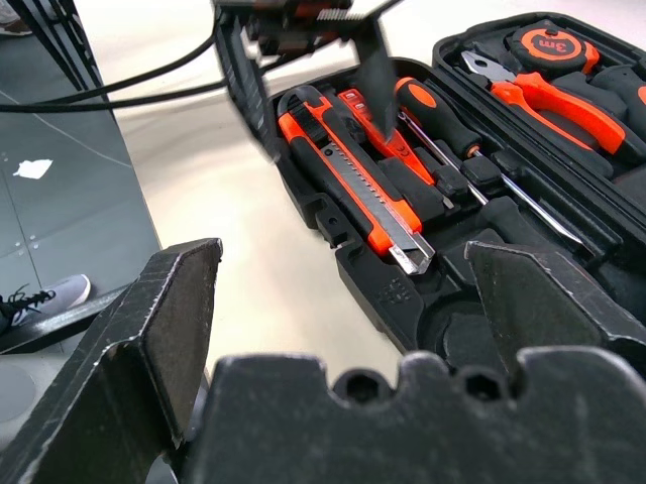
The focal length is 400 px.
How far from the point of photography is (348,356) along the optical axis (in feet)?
0.65

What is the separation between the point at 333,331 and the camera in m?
0.21

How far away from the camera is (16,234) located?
119.9 cm

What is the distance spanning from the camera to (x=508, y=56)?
0.31 meters

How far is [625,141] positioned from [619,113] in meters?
0.03

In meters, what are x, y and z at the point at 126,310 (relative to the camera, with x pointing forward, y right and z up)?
(0.062, -0.030, -0.011)

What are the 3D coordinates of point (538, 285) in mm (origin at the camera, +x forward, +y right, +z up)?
(73, 41, -8)

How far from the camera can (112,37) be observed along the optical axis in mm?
409

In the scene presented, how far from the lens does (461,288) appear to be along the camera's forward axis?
0.20 metres

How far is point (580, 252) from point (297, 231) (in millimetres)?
158

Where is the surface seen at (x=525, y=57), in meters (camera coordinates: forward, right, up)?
(0.301, 0.158, 0.140)

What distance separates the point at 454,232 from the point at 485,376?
0.19 metres

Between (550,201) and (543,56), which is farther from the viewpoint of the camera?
(543,56)

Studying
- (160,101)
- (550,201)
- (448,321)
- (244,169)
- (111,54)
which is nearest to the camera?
(448,321)

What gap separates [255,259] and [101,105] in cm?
19.4

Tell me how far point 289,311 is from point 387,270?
57mm

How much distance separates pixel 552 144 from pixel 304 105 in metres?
0.16

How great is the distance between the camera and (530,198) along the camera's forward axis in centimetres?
22.9

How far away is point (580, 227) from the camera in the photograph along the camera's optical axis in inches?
8.57

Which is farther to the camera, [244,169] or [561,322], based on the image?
[244,169]

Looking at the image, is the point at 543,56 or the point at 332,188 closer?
the point at 332,188

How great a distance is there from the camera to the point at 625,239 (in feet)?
0.67

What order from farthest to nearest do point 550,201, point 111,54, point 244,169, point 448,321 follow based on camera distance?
point 111,54
point 244,169
point 550,201
point 448,321
